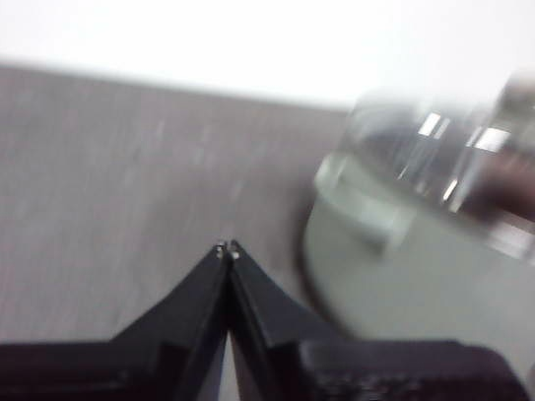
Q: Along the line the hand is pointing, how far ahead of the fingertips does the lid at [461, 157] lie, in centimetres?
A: 27.9cm
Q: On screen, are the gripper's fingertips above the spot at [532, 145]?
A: No
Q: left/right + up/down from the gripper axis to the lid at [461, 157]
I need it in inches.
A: Right 8.6in, down 2.7in
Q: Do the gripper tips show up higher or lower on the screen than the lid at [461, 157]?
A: Lower
